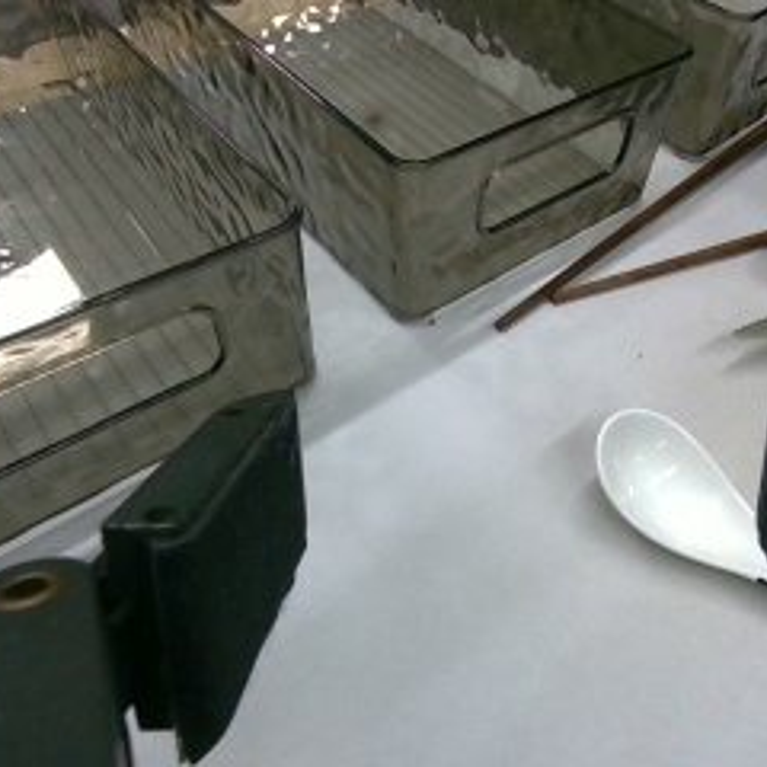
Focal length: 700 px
I need the length of the white spoon located at x=666, y=484. Roughly is fine. 70 millimeters
